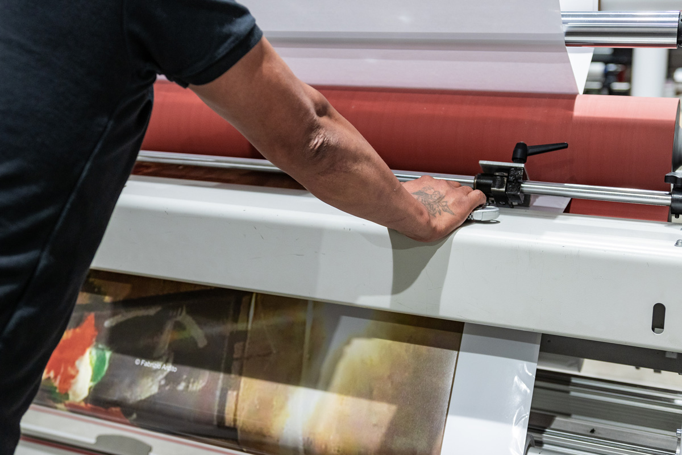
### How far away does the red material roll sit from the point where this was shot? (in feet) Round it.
6

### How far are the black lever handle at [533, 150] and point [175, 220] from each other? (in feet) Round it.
2

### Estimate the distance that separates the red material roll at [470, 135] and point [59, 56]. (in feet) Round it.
3

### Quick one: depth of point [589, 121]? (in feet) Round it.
5

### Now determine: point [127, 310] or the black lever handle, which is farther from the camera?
point [127, 310]

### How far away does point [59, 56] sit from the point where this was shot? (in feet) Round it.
4

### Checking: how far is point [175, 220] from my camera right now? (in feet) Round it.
5

